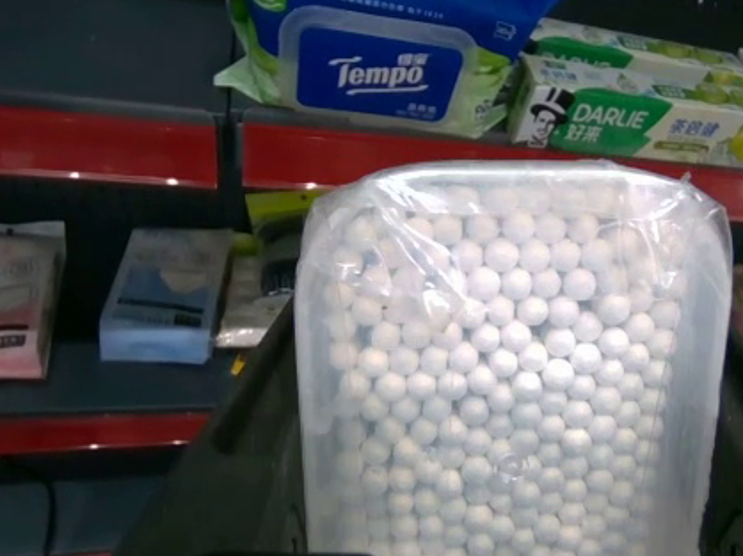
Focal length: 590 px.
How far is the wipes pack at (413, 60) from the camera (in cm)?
35.8
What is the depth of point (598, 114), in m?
0.42
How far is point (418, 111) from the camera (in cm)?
38.2
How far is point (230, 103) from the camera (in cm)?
38.3
